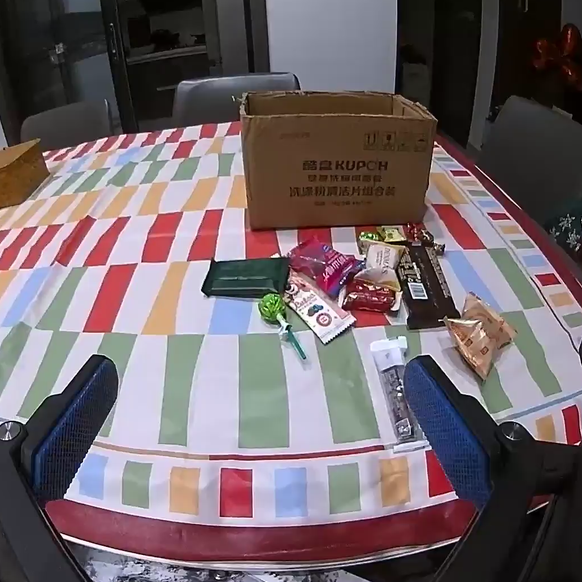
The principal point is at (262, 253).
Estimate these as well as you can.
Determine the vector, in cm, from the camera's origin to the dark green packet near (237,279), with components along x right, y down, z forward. -2.4, 2.0, 36.1
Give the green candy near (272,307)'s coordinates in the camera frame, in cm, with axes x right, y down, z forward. 1.1, 4.4, 31.7
